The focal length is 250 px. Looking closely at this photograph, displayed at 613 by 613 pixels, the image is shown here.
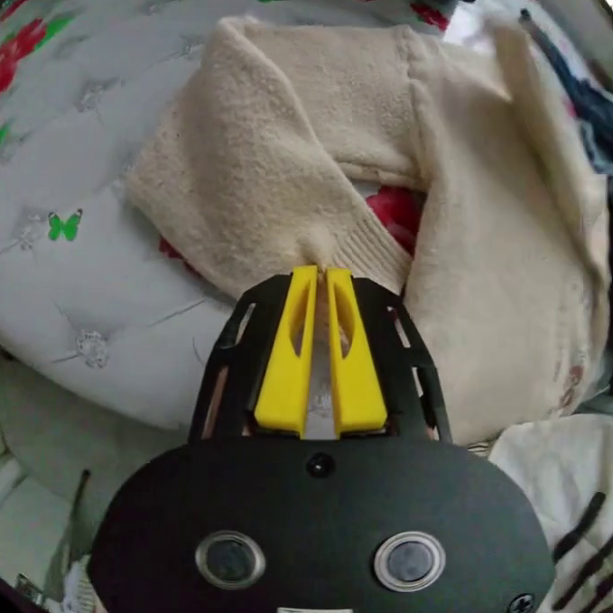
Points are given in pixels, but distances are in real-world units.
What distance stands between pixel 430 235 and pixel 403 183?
5.5cm

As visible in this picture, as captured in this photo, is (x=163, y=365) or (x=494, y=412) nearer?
(x=163, y=365)

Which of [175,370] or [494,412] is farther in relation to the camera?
[494,412]

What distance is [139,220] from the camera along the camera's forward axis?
165 mm

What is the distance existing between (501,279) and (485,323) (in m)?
0.053

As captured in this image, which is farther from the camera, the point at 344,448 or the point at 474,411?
the point at 474,411

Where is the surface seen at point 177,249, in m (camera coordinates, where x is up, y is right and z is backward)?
(0.038, -0.094, -0.168)

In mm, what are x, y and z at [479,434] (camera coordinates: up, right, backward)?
(-164, 203, -244)

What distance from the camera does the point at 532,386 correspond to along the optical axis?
25.2 centimetres

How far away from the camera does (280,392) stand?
7.3 centimetres

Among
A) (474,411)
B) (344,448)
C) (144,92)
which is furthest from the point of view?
(474,411)

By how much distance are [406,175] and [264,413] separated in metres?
0.212

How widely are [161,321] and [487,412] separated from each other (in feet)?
1.120

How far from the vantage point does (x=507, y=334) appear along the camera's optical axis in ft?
0.758

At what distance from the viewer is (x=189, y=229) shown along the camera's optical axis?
6.46 inches

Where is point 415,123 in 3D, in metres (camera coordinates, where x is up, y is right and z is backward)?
(0.163, 0.097, -0.175)

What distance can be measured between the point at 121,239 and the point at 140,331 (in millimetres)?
72

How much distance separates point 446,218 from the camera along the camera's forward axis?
0.586 feet

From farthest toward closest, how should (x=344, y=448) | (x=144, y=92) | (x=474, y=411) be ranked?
(x=474, y=411), (x=144, y=92), (x=344, y=448)

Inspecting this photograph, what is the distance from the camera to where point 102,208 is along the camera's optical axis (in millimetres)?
157

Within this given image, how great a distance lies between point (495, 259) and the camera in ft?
0.706

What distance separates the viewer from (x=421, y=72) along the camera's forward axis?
173 mm

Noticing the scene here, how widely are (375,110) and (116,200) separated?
9.23 inches
